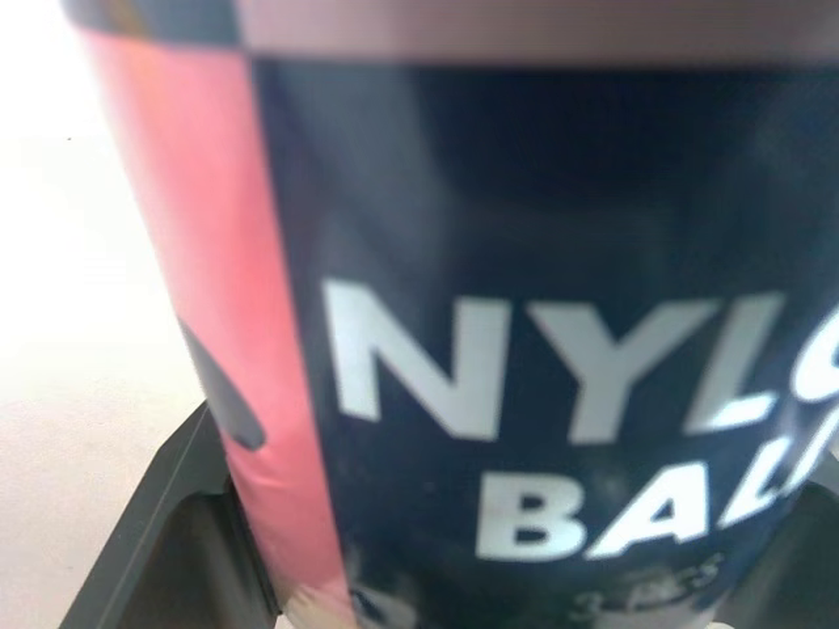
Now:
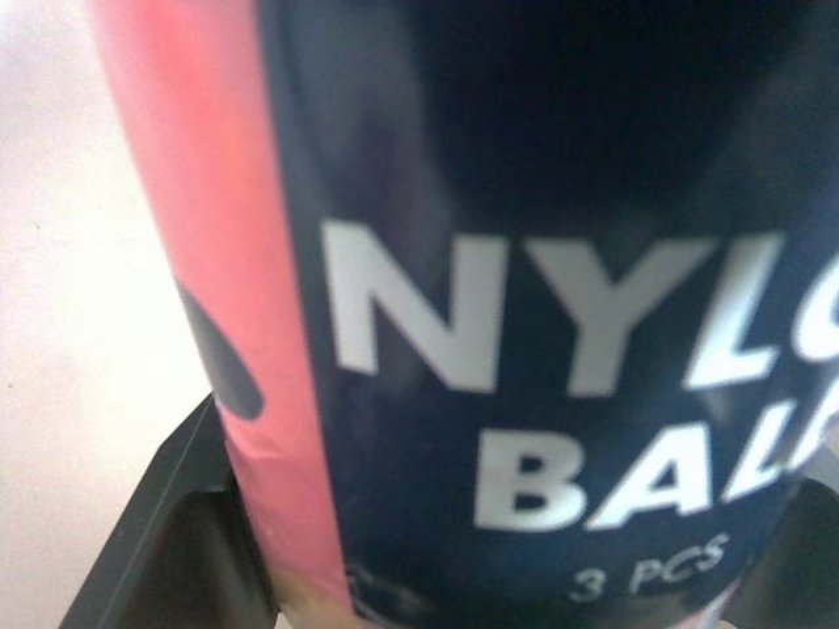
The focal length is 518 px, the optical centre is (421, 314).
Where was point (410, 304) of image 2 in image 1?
moved
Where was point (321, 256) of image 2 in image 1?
moved
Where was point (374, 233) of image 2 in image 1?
moved
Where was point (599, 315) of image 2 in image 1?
moved
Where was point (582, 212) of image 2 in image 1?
moved
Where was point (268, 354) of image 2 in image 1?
moved
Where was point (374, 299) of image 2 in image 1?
moved
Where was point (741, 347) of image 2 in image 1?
moved
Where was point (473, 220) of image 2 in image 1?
moved
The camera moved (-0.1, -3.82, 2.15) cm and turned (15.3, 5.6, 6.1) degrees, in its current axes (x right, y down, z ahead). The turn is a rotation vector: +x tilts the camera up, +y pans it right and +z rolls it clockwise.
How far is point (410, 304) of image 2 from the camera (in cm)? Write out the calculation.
Match in image 1: it moved, so can't triangulate
Depth by eye ≈ 4.1 cm
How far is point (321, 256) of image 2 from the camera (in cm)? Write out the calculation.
Match in image 1: it moved, so can't triangulate
Depth by eye ≈ 4.1 cm
